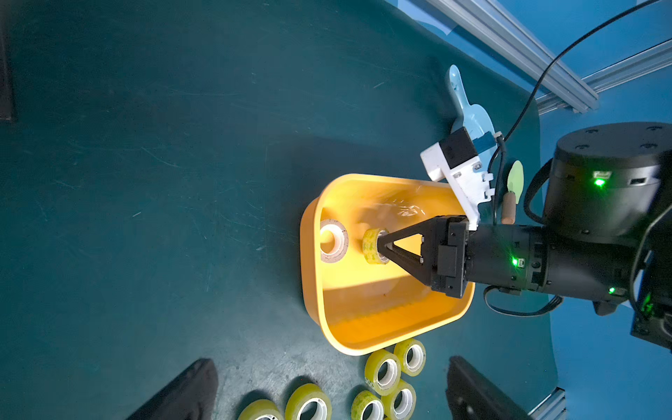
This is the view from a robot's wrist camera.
The camera is separated from point x=318, y=41 by 0.288 m.
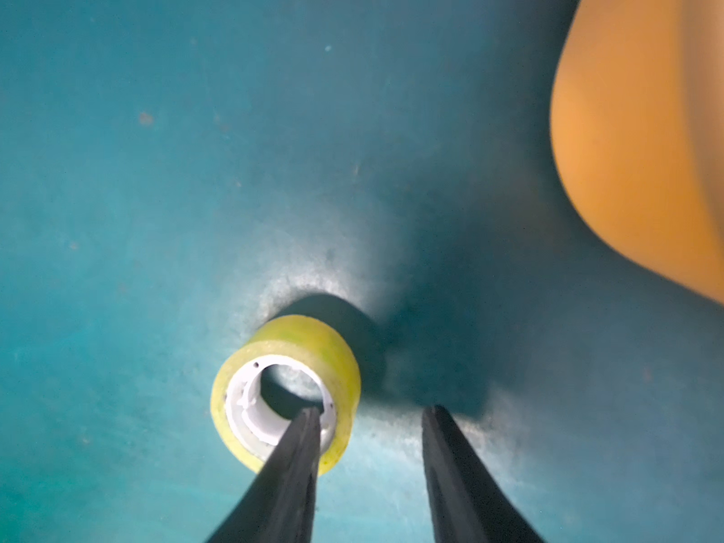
The camera is separated from the tape at x=307, y=344 by 0.091 m.
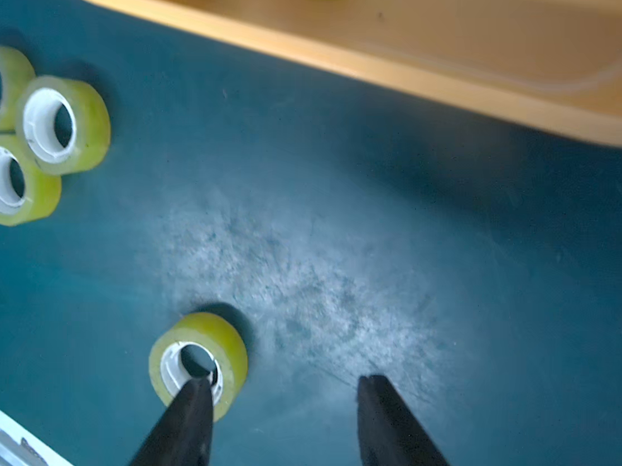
The camera is separated from point x=293, y=460 by 0.211 m.
